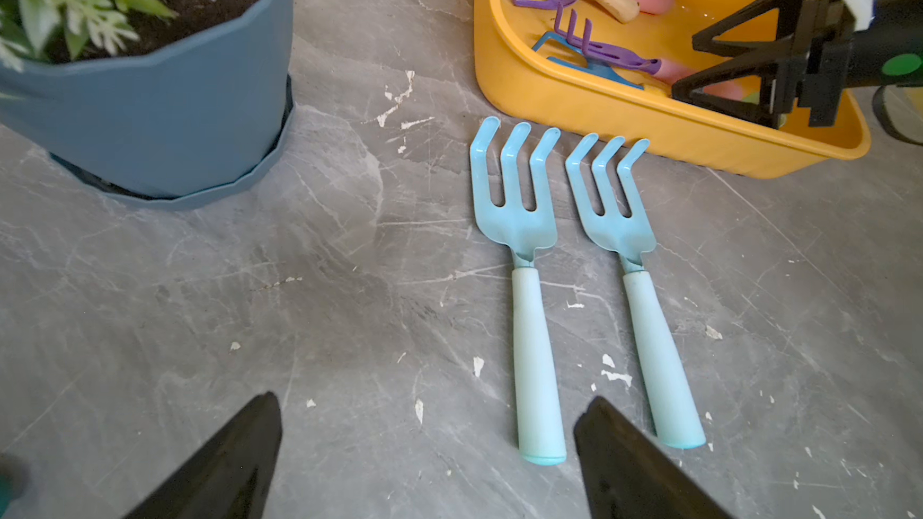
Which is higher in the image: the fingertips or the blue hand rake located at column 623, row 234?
the blue hand rake located at column 623, row 234

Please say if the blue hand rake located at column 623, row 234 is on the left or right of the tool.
right

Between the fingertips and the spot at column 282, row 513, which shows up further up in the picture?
the fingertips

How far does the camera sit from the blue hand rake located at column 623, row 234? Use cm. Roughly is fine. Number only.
28

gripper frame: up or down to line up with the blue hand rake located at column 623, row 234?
down

